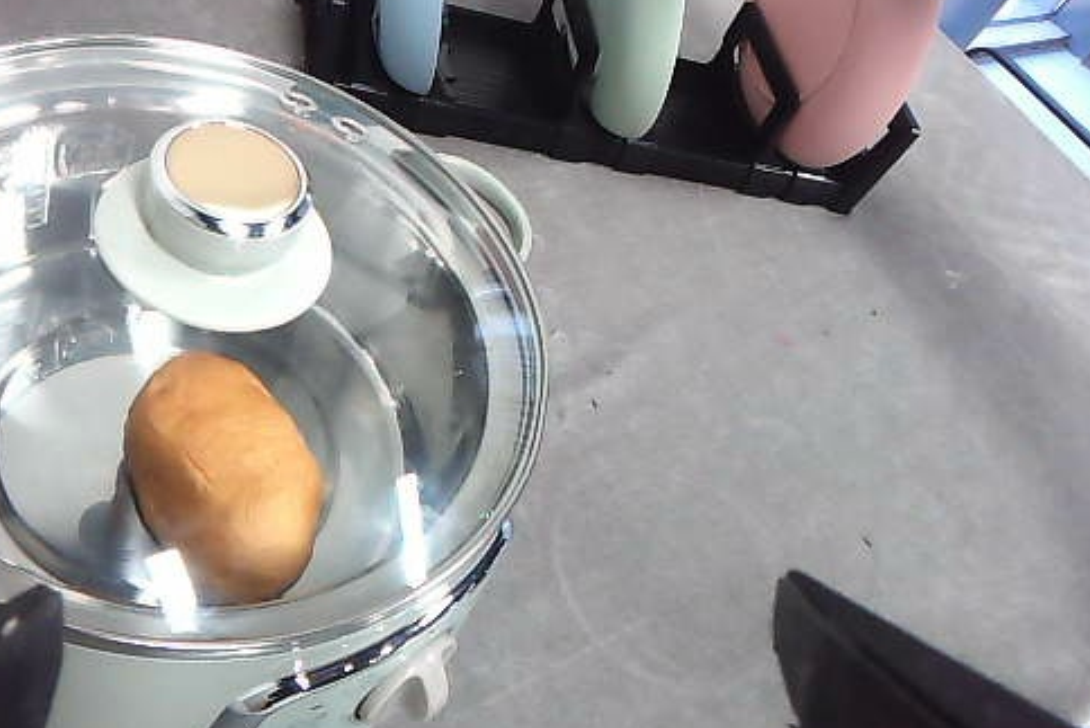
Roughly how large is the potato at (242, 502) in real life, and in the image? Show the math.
Real span ≈ 8.3 cm
Edges: (149, 382), (299, 574)
Span in the image = √((299 - 149)² + (574 - 382)²) = 244 px
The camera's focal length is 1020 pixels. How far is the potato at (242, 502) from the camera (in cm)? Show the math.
Distance from the camera = focal length · real span / span in the image = 1020 · 8.3 / 244 = 34.7 cm
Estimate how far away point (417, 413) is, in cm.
43.2
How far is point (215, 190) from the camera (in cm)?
28.7
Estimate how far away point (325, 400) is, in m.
0.445
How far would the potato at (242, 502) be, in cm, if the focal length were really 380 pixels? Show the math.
Distance from the camera = focal length · real span / span in the image = 380 · 8.3 / 244 = 12.9 cm
